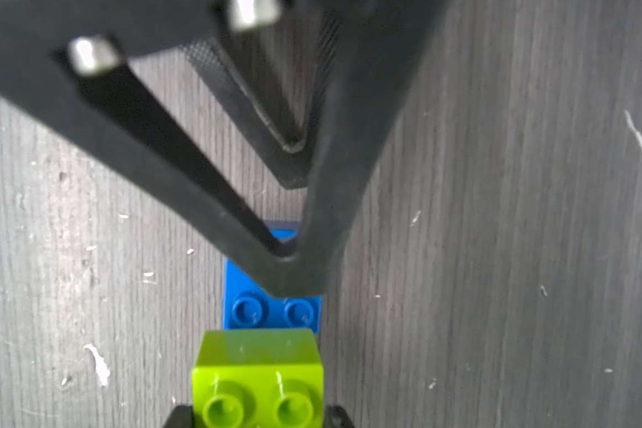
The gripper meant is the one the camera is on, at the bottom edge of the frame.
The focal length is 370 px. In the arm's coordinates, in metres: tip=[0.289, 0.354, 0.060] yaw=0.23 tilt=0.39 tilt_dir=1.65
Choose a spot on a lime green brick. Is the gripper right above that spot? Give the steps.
Lime green brick: at (260, 371)
Going straight down, the gripper lands at: (273, 424)
Offset right in the picture ~ -0.003 m
Offset up in the picture ~ 0.016 m
Picture right, in the arm's axes = (cos(yaw), sin(yaw)) = (cos(0.23), sin(0.23)) = (0.974, 0.228)
Picture up, in the arm's axes = (-sin(yaw), cos(yaw)) = (-0.228, 0.974)
Move = offset right * picture right + offset up * picture up = -0.003 * (0.974, 0.228) + 0.016 * (-0.228, 0.974) = (-0.007, 0.015) m
New position = tip + move = (0.289, 0.354) + (-0.007, 0.015) = (0.282, 0.369) m
Distance to move = sqrt((-0.007)**2 + 0.015**2) = 0.017 m
Lined up (within 0.02 m)? 0.017 < 0.02, so yes
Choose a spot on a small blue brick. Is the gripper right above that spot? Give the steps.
Small blue brick: at (252, 309)
Going straight down, the gripper lands at: (273, 424)
Offset right in the picture ~ -0.005 m
Offset up in the picture ~ 0.021 m
Picture right, in the arm's axes = (cos(yaw), sin(yaw)) = (cos(0.23), sin(0.23)) = (0.974, 0.228)
Picture up, in the arm's axes = (-sin(yaw), cos(yaw)) = (-0.228, 0.974)
Move = offset right * picture right + offset up * picture up = -0.005 * (0.974, 0.228) + 0.021 * (-0.228, 0.974) = (-0.010, 0.019) m
New position = tip + move = (0.289, 0.354) + (-0.010, 0.019) = (0.279, 0.373) m
Distance to move = sqrt((-0.010)**2 + 0.019**2) = 0.021 m
Lined up (within 0.02 m)? 0.021 >= 0.02, so no
